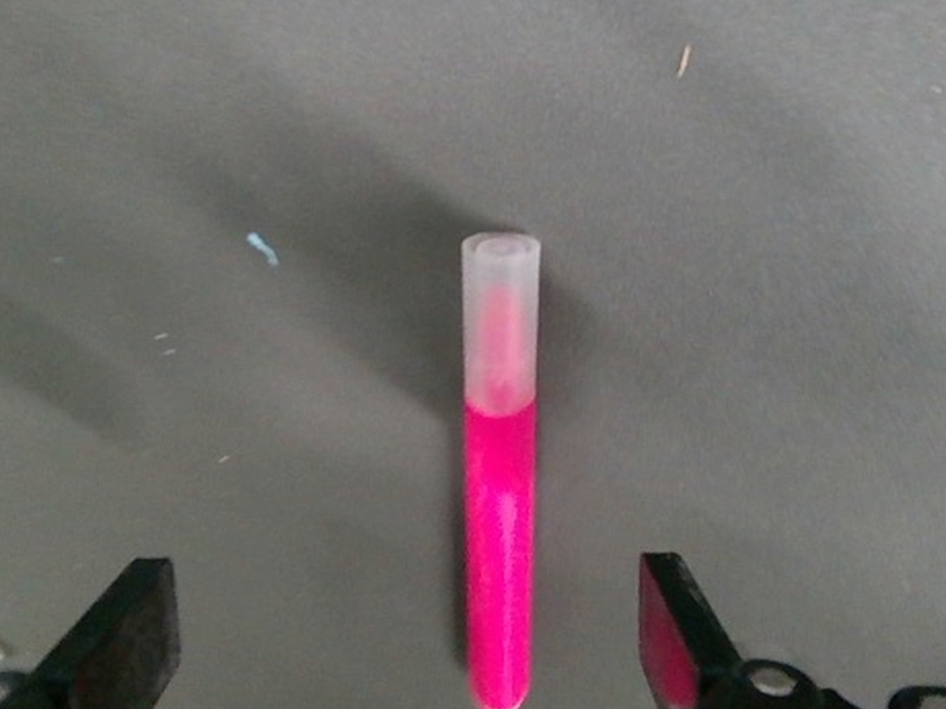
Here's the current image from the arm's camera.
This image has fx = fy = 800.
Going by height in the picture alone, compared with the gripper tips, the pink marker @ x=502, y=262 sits higher.
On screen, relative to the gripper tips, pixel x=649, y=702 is lower.
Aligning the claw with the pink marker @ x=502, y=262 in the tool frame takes 1.9cm to the right and 7.1cm up.
